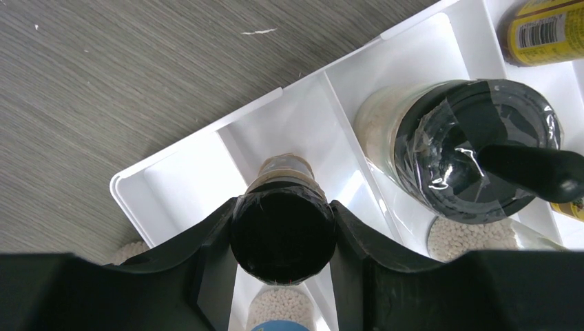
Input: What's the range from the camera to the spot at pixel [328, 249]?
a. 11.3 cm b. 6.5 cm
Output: a.
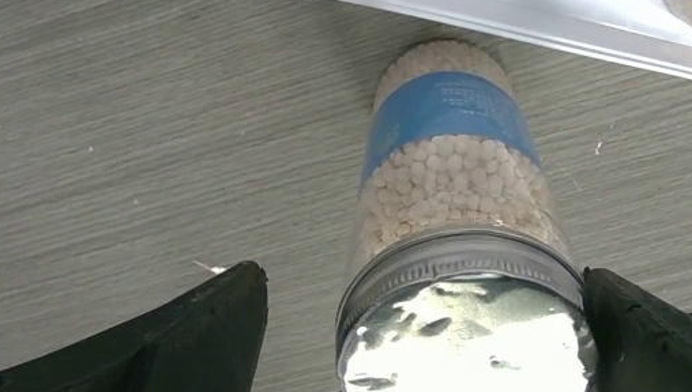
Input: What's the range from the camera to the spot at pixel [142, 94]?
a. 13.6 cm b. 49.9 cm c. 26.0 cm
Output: c.
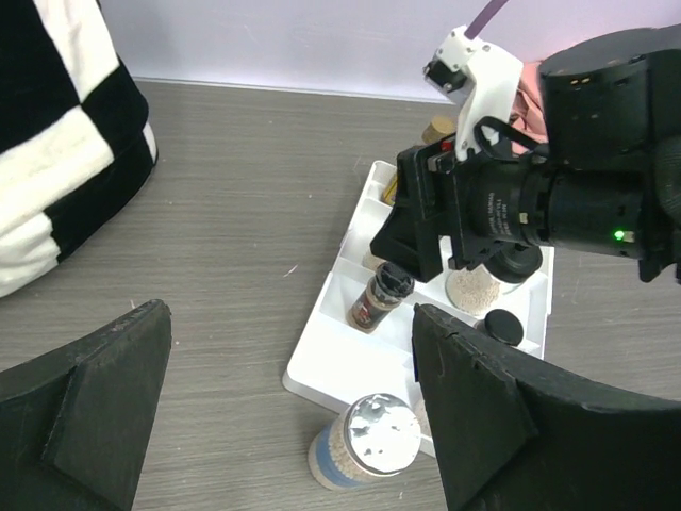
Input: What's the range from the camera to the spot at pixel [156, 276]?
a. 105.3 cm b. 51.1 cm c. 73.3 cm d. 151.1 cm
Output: b.
